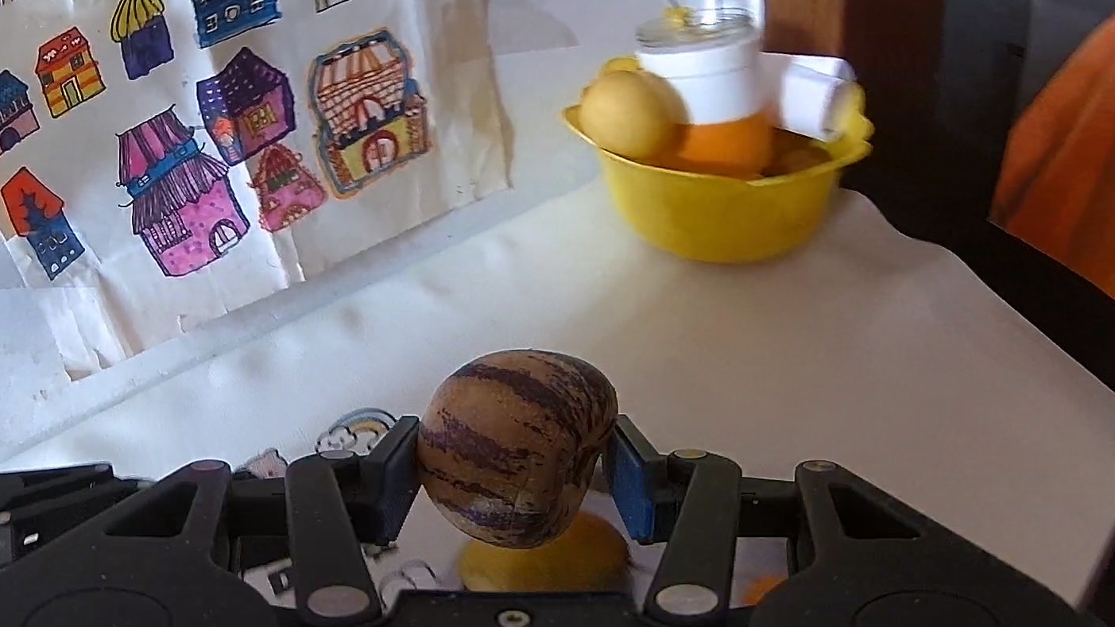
<question>Could you tell me whether the striped brown-and-cream fruit would fit into a gap 0.7 inches wide? Answer yes or no.</question>
<answer>no</answer>
<question>Which is nearer in depth, the striped brown-and-cream fruit or the sticker located at 368,103? Tell me briefly.</question>
<answer>The striped brown-and-cream fruit, it seems.</answer>
<question>What is the depth value of the yellow bowl? Tell me briefly.</question>
<answer>Depth: 13.8 inches.</answer>
